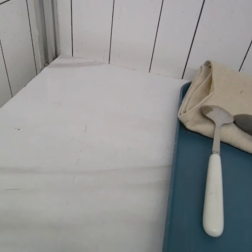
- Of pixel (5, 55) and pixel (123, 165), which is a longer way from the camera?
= pixel (5, 55)
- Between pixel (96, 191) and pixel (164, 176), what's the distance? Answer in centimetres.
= 7.1
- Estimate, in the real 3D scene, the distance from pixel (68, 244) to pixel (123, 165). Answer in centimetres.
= 9.9
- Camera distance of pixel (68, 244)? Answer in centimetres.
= 19.0
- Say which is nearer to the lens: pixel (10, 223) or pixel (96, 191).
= pixel (10, 223)
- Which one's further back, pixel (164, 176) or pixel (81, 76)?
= pixel (81, 76)
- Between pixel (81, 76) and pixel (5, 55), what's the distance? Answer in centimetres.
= 13.3
